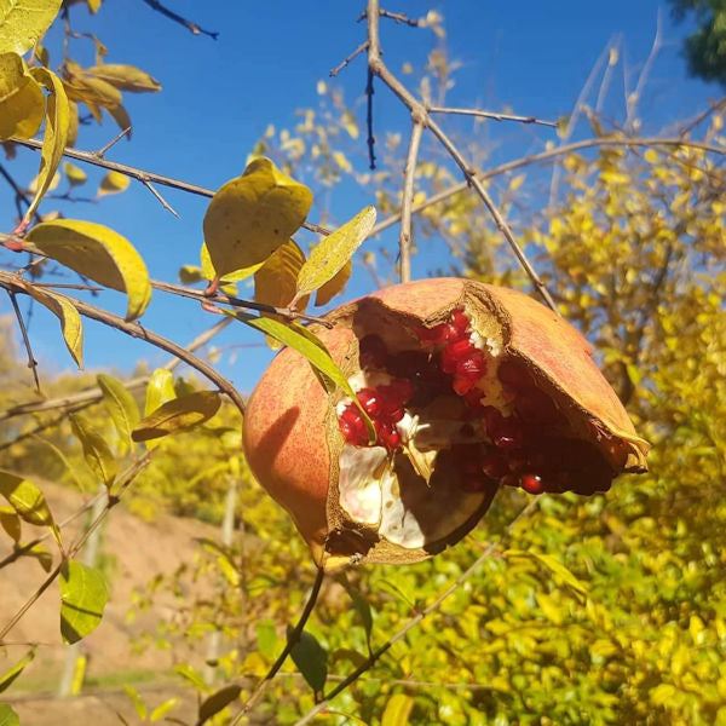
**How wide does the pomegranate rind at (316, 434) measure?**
About 8.0 centimeters

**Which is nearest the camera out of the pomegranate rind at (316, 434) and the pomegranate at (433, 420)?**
The pomegranate rind

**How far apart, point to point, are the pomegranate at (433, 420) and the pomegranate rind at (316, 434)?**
About 5.7 centimeters

